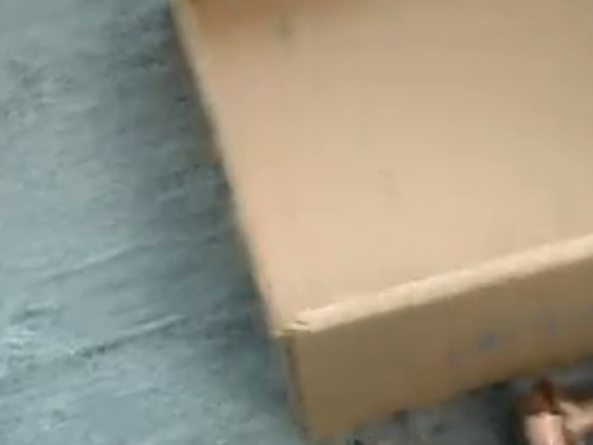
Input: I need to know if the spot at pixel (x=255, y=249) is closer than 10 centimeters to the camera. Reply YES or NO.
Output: NO
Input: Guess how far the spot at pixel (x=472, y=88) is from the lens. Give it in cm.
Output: 26.9 centimeters
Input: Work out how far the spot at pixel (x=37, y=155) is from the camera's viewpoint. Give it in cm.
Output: 27.5 centimeters
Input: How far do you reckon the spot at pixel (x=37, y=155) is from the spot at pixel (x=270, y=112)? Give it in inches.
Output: 2.6 inches
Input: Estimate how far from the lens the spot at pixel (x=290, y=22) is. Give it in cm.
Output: 28.8 centimeters
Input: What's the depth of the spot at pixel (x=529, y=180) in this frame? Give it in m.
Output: 0.252 meters
